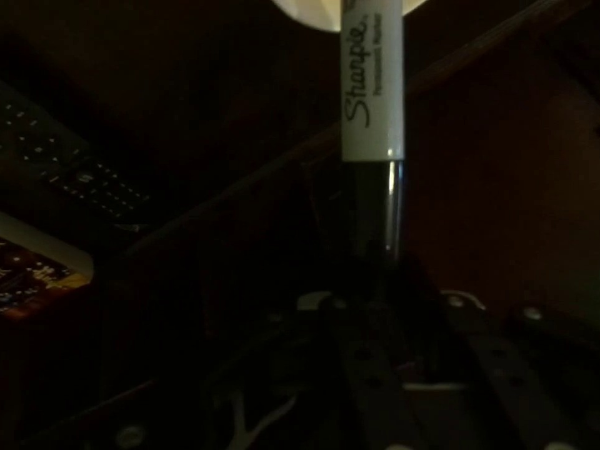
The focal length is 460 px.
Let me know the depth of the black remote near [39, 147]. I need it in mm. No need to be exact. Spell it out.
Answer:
three hundred eight millimetres
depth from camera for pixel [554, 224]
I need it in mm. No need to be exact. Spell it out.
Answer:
two hundred eighty-nine millimetres
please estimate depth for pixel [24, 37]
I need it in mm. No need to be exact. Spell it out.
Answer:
two hundred sixty-nine millimetres
